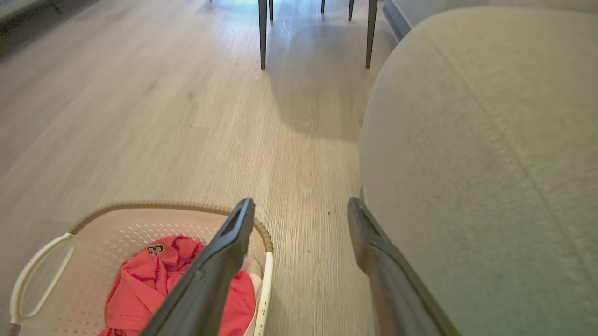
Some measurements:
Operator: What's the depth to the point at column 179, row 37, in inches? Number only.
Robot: 42.7
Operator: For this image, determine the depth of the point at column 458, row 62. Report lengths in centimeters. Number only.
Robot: 22.0
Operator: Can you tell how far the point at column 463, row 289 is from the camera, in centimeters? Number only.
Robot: 15.7
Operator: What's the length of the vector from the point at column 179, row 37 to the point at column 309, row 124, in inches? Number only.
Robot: 34.7
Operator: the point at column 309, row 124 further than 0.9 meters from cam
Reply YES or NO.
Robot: NO
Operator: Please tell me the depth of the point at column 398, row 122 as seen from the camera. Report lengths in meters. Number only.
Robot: 0.277
